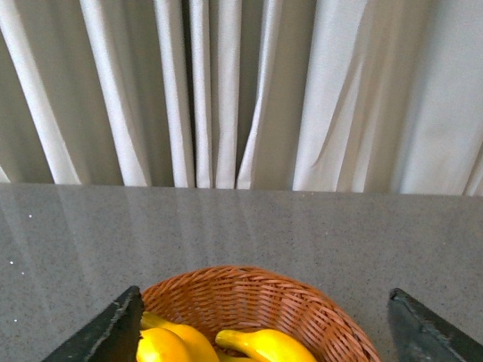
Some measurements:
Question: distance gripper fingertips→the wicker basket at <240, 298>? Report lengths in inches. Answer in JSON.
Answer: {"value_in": 10.2}

